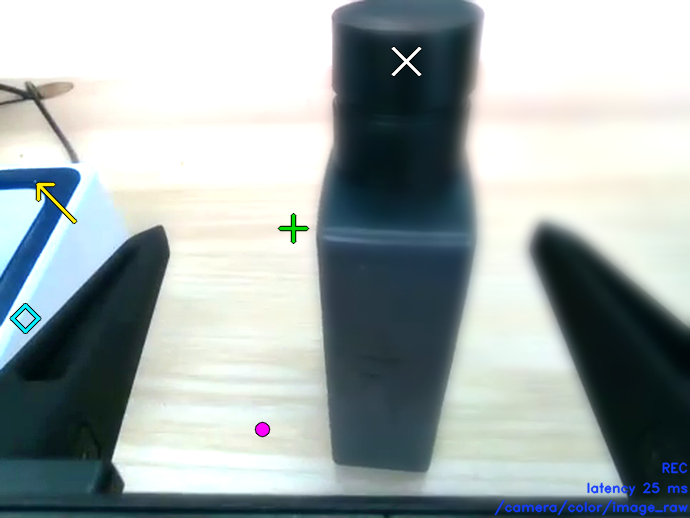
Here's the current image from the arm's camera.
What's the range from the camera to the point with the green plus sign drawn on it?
27.5 centimeters.
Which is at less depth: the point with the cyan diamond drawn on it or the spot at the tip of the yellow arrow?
The point with the cyan diamond drawn on it.
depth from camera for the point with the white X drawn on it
8.2 centimeters.
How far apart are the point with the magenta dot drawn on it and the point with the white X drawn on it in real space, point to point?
14.6 centimeters.
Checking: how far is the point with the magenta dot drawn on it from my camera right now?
18.0 centimeters.
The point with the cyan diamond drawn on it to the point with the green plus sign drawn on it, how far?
15.3 centimeters.
